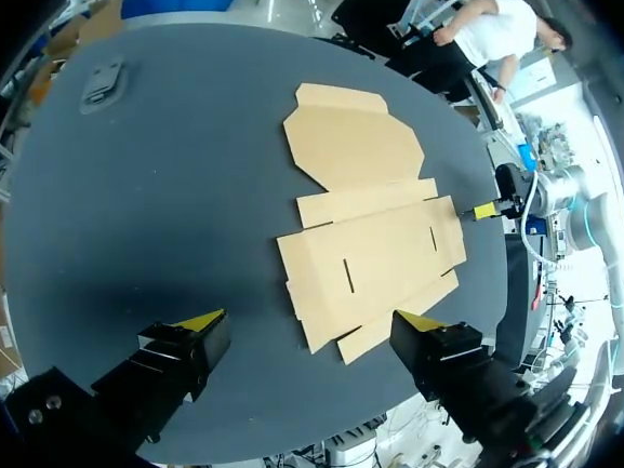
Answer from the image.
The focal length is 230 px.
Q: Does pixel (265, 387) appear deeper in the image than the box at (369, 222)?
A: no
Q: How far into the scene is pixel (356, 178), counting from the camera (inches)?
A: I'd say 12.2 in.
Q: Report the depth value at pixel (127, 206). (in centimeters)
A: Its depth is about 18.4 cm.
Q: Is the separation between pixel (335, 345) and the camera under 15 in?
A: yes
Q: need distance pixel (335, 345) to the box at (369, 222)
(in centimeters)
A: About 17.0 cm, straight-line.
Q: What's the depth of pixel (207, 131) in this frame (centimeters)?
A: About 23.3 cm from the camera.
